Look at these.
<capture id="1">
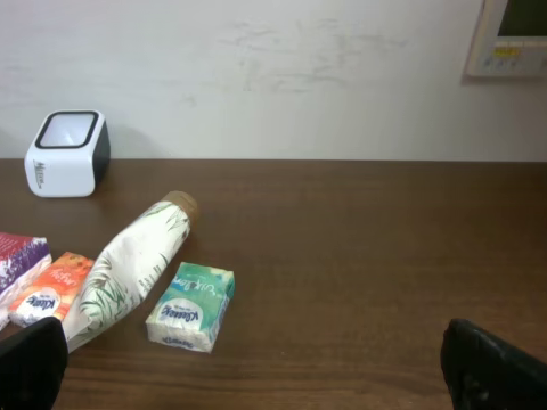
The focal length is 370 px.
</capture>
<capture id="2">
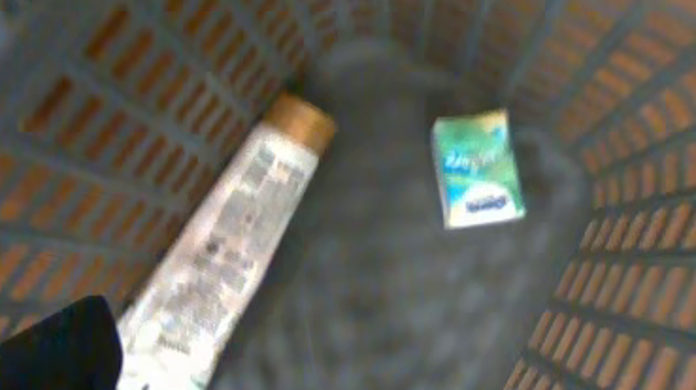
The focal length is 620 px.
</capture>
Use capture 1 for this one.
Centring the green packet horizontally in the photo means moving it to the right.
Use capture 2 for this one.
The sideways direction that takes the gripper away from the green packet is left.
